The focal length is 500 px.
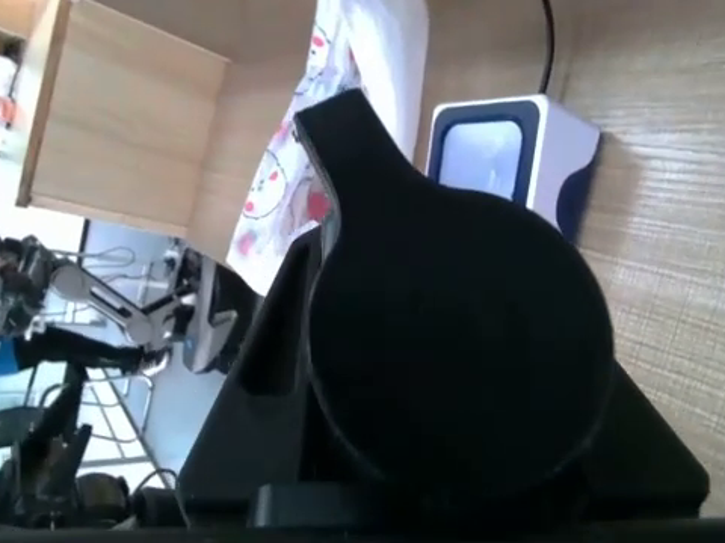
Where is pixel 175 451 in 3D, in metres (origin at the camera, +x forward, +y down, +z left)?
(2.687, 0.986, 1.020)

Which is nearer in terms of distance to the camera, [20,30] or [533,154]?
[533,154]

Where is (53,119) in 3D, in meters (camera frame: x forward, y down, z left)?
(0.742, -0.232, 0.471)

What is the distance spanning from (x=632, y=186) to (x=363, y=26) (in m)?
0.249

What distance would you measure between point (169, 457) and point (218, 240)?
2.401 metres

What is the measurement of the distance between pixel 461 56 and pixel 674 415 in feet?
1.057

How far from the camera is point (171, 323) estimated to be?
2.296 metres

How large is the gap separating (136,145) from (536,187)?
0.734m

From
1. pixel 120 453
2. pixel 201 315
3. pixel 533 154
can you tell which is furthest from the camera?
pixel 120 453

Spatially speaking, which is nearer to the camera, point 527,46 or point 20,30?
point 527,46

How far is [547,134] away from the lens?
281 mm

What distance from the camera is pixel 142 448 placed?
3077 millimetres

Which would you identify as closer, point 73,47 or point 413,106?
point 413,106

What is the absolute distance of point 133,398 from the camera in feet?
11.227

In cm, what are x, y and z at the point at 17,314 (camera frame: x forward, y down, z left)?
(167.3, 14.8, 118.4)

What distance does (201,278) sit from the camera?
87.04 inches

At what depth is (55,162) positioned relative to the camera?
75.8 cm

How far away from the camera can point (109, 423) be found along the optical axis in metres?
3.283

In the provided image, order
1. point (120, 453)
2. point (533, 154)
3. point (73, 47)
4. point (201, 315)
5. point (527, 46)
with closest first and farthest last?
point (533, 154) → point (527, 46) → point (73, 47) → point (201, 315) → point (120, 453)

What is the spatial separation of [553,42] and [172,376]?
2.977m

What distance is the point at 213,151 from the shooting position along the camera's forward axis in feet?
2.796

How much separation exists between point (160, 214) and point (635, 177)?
777mm

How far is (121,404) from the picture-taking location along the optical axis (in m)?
3.499
